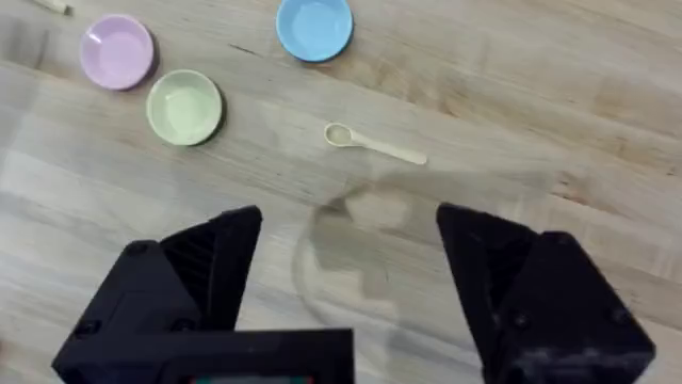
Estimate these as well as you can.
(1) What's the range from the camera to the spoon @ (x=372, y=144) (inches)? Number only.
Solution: 16.0
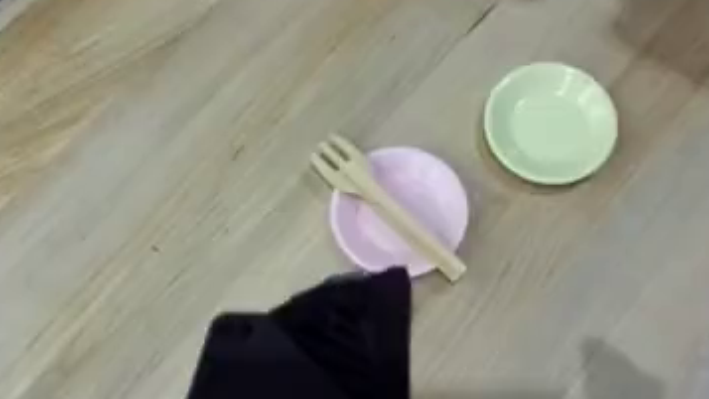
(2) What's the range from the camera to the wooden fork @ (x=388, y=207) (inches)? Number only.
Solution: 16.2
